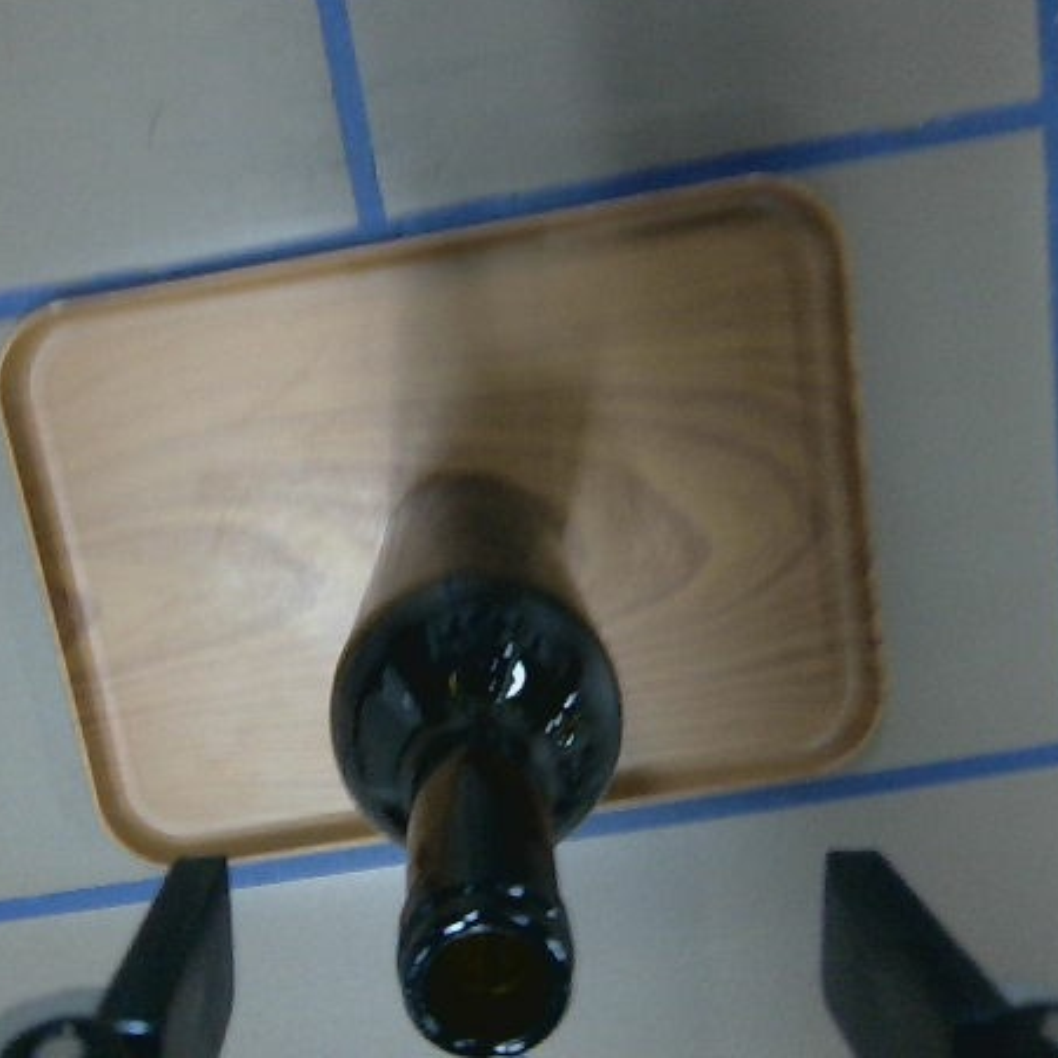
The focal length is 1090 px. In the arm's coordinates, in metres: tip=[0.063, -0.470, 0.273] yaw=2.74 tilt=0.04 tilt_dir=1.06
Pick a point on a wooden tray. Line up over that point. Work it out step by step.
Wooden tray: pixel (635, 358)
Where the gripper would land: (493, 697)
Error right in the picture ~ 0.064 m
Error up in the picture ~ 0.072 m
Picture right, in the arm's axes = (cos(yaw), sin(yaw)) = (cos(2.74), sin(2.74)) = (-0.920, 0.391)
Picture up, in the arm's axes = (-sin(yaw), cos(yaw)) = (-0.391, -0.920)
Move = error right * picture right + error up * picture up = 0.064 * (-0.920, 0.391) + 0.072 * (-0.391, -0.920) = (-0.087, -0.041) m
Target = tip + move = (0.063, -0.470) + (-0.087, -0.041) = (-0.024, -0.511) m
Length of the move = sqrt((-0.087)**2 + (-0.041)**2) = 0.096 m
Already lined up (within 0.02 m)? 0.096 >= 0.02, so no
